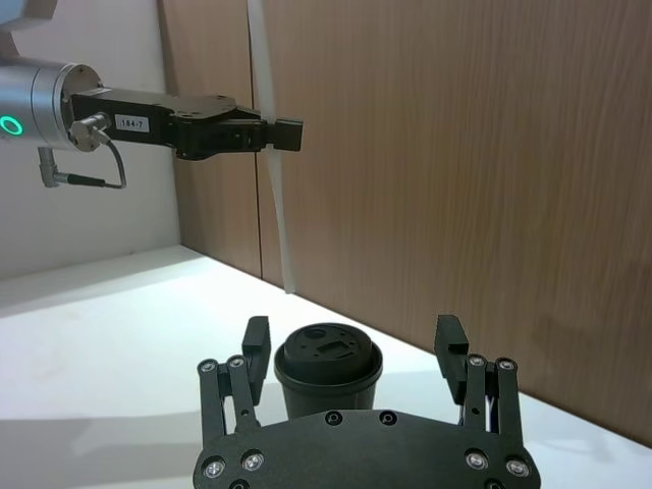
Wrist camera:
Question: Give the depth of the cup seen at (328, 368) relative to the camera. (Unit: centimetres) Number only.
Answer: 29.7

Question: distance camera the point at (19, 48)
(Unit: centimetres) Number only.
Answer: 73.1

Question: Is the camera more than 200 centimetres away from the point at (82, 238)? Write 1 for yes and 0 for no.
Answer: 0

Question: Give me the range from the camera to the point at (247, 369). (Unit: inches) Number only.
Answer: 5.9

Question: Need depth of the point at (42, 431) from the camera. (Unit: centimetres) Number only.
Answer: 39.1

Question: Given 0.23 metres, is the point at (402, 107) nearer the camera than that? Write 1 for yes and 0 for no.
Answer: 0

